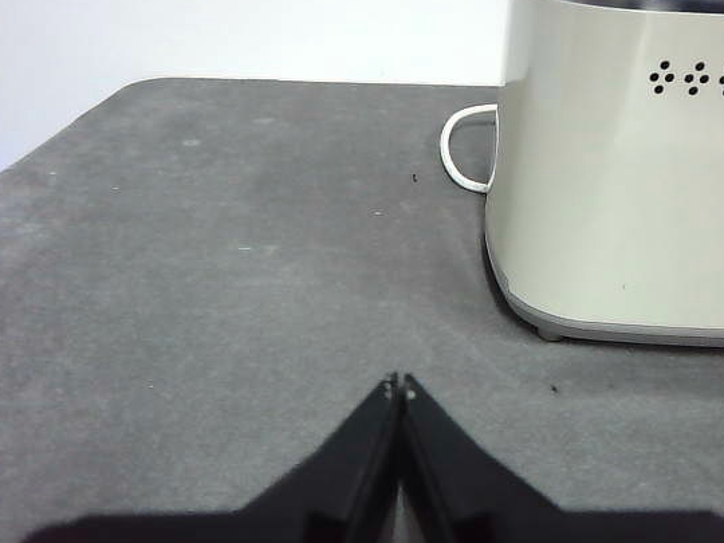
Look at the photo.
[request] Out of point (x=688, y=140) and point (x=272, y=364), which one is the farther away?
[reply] That's point (x=272, y=364).
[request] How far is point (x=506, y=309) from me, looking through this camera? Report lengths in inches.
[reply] About 13.5 inches from the camera.
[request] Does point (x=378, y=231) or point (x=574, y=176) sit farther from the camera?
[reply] I think point (x=378, y=231).
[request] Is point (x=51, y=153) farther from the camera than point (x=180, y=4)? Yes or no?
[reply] No.
